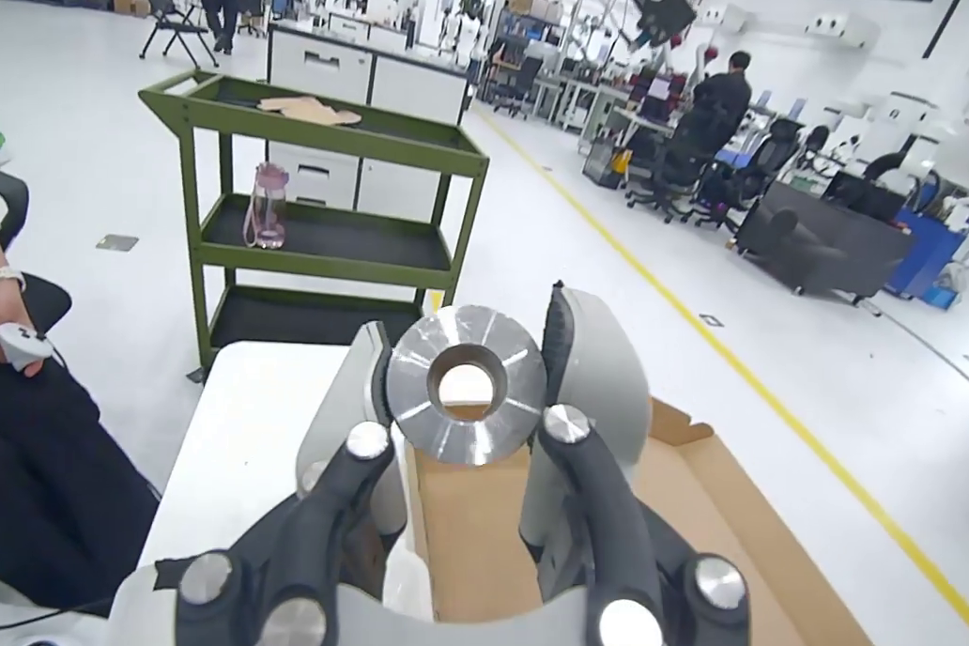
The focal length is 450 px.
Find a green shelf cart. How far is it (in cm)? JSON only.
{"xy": [329, 241], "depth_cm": 121.9}
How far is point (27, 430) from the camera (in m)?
0.561
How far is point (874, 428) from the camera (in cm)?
187.0
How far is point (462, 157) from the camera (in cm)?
100.6
